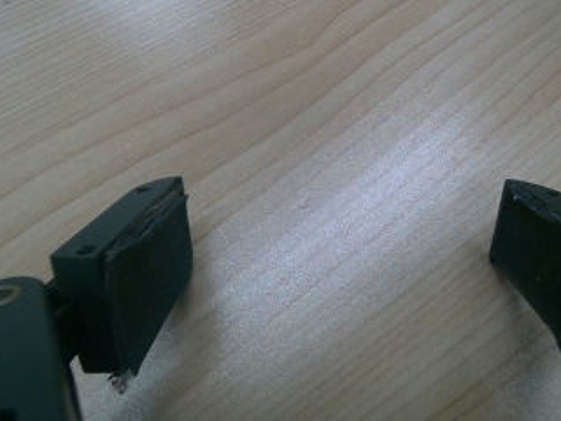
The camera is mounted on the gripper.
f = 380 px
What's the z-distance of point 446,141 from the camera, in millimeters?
Looks like 115 millimeters.
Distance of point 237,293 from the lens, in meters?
It's 0.100 meters away.
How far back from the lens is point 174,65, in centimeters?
About 13.3 centimeters.
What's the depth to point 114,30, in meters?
Its depth is about 0.142 meters.
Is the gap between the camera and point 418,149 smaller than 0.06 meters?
no
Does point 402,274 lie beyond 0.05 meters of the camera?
yes
